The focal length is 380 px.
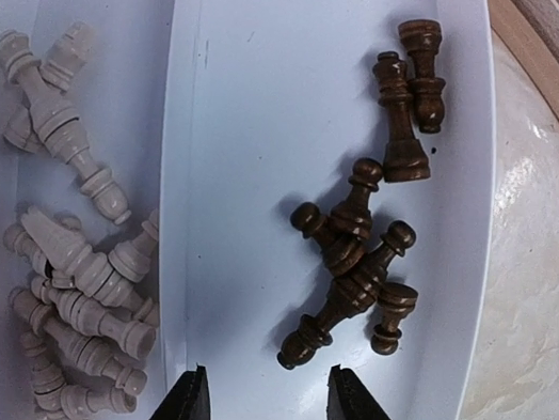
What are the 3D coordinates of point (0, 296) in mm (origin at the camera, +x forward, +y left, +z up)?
(125, 116, -37)

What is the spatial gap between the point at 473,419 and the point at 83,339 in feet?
0.600

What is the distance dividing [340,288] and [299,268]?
19 millimetres

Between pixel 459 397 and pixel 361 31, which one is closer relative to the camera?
pixel 459 397

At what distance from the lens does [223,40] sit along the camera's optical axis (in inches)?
5.28

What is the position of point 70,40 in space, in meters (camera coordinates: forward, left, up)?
(0.120, 0.080, 0.065)

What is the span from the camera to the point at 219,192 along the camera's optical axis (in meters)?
0.138

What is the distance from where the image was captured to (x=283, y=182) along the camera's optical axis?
138 mm

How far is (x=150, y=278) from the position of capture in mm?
136

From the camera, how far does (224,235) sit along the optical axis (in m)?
0.140

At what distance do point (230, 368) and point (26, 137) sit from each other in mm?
123

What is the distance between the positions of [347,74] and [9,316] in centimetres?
17.4

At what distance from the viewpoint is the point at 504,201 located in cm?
14.5

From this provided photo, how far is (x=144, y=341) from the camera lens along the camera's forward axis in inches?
4.84

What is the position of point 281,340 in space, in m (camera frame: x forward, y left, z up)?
(0.143, -0.001, -0.051)

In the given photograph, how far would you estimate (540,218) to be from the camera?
0.477 feet

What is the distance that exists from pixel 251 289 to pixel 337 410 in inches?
2.55

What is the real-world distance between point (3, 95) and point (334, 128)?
13.3cm

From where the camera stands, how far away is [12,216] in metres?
0.134

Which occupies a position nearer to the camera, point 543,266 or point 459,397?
point 459,397
